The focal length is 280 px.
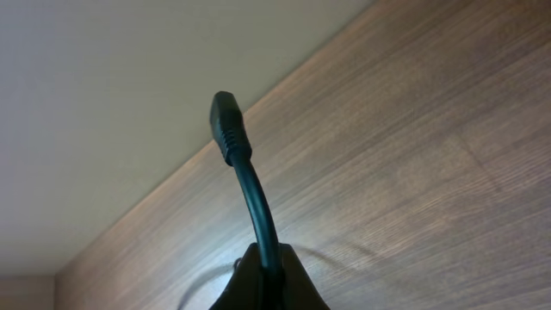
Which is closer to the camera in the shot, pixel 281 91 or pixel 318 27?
pixel 318 27

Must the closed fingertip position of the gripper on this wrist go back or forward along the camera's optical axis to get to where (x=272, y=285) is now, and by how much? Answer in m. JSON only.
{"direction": "back", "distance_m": 0.023}

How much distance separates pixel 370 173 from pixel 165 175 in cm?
49.5

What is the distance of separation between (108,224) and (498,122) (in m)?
0.884

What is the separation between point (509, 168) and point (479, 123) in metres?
0.067

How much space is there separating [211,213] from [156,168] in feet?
0.627

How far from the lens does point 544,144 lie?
1.076 ft

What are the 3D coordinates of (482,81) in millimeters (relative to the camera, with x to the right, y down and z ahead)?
(290, -101, 382)

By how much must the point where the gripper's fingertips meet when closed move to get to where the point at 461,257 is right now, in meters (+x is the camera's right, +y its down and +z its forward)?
(0.232, 0.092, 0.245)

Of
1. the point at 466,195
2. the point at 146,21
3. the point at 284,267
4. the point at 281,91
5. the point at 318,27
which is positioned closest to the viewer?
the point at 284,267

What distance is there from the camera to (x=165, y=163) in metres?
0.660

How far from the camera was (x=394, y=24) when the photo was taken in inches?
18.88

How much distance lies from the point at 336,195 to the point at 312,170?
0.062m

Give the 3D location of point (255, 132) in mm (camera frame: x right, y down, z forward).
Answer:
(-36, -46, 586)

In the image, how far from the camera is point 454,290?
334 mm

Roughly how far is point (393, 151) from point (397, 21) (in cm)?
23.7

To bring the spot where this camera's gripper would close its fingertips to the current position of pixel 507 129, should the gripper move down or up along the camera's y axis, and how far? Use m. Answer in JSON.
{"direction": "up", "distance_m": 0.066}

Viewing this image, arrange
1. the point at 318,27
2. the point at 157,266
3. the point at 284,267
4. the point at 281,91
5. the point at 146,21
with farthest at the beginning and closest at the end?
the point at 157,266 → the point at 281,91 → the point at 318,27 → the point at 146,21 → the point at 284,267

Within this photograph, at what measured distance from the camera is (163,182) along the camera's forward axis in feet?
2.323

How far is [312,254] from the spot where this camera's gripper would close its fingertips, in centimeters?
37.6

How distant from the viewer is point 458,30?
419 mm

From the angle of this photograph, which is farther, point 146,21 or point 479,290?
point 146,21

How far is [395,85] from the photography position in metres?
0.449

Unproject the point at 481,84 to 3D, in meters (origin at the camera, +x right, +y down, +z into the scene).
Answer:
(0.288, -0.096, 0.381)

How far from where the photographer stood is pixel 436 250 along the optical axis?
35.6 centimetres

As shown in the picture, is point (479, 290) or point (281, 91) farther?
point (281, 91)

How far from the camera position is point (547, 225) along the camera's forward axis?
30.7 centimetres
